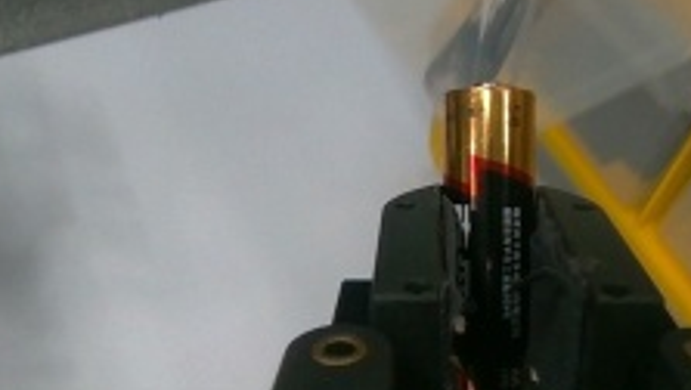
For this image, is the camera closer to the surface at x=302, y=314 or not, when compared with the surface at x=379, y=116? (Y/N) Y.
Tell which is farther away: the surface at x=168, y=208 or the surface at x=670, y=174. The surface at x=168, y=208.
Along the optical axis, what's the offset from the surface at x=677, y=26 to the surface at x=621, y=224? 8.8 cm.
What is the distance between the camera and the surface at x=237, y=317? 36.7 cm.
Estimate how far the surface at x=237, y=317 lies from the surface at x=379, y=116 in the physical scene. 16.0 cm.
